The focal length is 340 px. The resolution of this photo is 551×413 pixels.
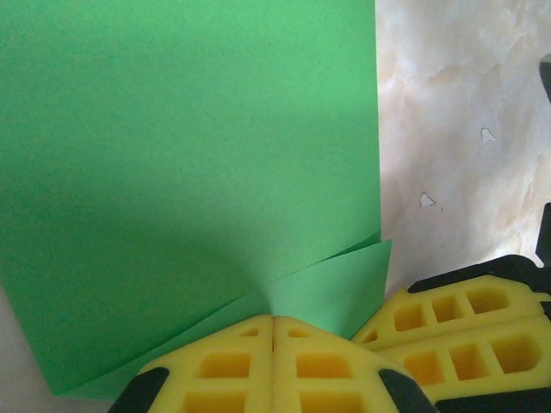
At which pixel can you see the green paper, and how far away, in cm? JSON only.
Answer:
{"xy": [189, 155], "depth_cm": 7.2}

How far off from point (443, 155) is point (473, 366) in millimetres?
78

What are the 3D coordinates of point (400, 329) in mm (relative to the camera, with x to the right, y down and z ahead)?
(46, 43, 119)

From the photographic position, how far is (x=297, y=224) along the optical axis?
0.094 meters

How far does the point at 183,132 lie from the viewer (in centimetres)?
7.0

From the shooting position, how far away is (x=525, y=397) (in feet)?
0.250

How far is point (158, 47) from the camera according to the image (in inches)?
2.53

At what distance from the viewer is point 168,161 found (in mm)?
69

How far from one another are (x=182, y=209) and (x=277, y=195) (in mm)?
26

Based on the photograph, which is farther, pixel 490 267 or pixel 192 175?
pixel 490 267

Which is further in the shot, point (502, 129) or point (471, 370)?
point (502, 129)

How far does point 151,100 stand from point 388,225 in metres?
0.090

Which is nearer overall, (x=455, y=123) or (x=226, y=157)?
(x=226, y=157)

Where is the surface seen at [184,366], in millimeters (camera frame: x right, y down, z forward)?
(-16, 30, 65)

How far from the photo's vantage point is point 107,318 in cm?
6.7

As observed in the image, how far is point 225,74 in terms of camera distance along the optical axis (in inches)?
2.88

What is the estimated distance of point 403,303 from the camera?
0.389 ft

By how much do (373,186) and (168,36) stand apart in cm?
7.5
